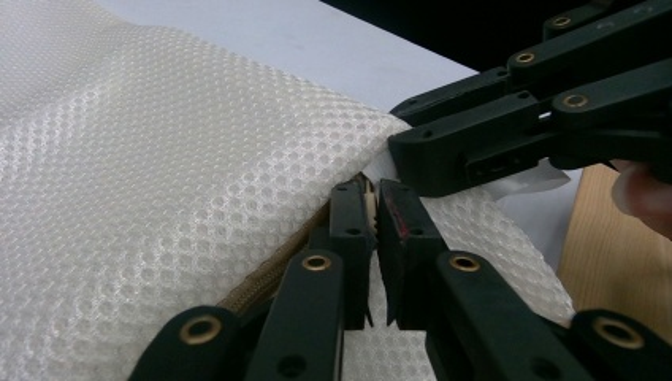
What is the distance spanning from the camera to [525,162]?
97mm

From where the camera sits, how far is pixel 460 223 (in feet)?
0.335

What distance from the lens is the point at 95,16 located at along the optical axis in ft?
0.793

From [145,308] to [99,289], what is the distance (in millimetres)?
13

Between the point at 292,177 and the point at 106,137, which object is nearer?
the point at 292,177

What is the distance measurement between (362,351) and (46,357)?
0.080m

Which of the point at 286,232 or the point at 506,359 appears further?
the point at 286,232

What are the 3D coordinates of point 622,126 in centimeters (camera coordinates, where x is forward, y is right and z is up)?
(8.3, 7.0, 1.6)

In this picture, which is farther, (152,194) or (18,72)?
(18,72)

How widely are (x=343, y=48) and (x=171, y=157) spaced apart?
7.57 inches

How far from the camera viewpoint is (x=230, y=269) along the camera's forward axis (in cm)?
9.2

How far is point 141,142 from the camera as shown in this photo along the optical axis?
0.161 meters

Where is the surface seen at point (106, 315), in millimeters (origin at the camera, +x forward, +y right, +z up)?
(85, -57, -31)

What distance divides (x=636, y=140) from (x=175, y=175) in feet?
0.472

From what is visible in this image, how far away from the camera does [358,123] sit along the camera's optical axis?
101 mm

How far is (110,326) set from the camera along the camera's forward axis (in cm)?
8.5

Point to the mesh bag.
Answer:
(159,173)

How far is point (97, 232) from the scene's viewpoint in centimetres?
11.7
